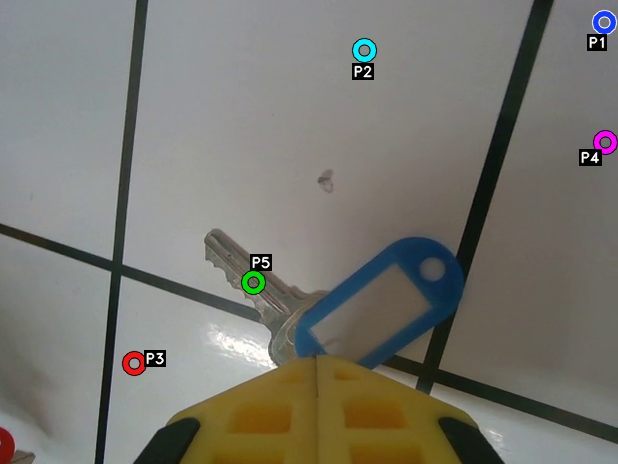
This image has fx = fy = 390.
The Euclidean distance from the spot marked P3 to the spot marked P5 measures 55 millimetres.
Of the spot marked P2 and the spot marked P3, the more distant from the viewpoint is the spot marked P3.
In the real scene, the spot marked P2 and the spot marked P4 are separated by 57 millimetres, point to point.
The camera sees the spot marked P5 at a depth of 110 millimetres.
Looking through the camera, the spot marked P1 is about 78 millimetres away.
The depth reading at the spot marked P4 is 81 millimetres.
